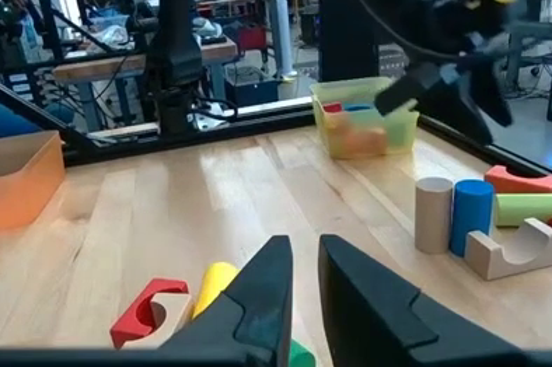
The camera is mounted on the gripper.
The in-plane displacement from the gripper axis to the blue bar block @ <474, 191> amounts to 0.16 m to the right and 0.08 m down.
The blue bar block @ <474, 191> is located 0.30 m from the end effector's fingertips.
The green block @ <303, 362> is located 0.18 m from the end effector's fingertips.
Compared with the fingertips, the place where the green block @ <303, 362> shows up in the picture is lower.
